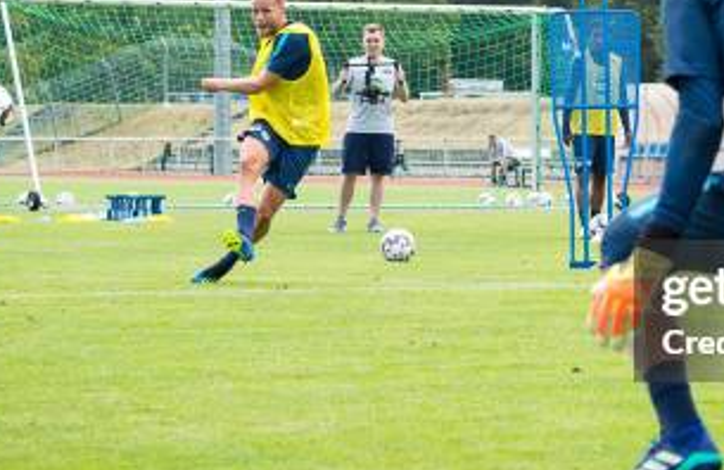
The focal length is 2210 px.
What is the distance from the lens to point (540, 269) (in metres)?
16.6

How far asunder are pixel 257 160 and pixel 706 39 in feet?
31.9

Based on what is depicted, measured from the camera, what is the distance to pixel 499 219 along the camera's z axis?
26.2m

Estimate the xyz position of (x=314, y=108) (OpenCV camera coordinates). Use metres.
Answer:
(-0.33, -0.89, 15.53)

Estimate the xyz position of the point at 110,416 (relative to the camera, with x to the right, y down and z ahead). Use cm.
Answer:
(-94, 68, 843)

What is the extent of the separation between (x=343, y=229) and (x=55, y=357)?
39.8 feet

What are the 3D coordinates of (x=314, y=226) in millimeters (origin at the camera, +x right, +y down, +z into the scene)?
(-513, -91, 24017)

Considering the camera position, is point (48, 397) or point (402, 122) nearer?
point (48, 397)

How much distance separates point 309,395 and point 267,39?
7010 mm

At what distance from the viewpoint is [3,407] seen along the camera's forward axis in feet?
28.6

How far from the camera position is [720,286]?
5.77m

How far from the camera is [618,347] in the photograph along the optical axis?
19.5ft

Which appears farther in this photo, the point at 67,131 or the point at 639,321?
the point at 67,131

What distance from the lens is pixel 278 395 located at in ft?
29.6

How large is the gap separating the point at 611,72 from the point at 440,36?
23.2 meters

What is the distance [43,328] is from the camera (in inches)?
472

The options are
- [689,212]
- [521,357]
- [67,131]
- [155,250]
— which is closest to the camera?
[689,212]

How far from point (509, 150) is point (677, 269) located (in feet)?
127

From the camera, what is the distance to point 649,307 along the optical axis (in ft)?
19.0

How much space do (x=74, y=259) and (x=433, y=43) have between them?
2169 centimetres

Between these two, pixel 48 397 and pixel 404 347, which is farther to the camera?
pixel 404 347

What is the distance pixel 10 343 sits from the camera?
11241 mm

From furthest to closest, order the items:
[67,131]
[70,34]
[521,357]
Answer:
1. [67,131]
2. [70,34]
3. [521,357]
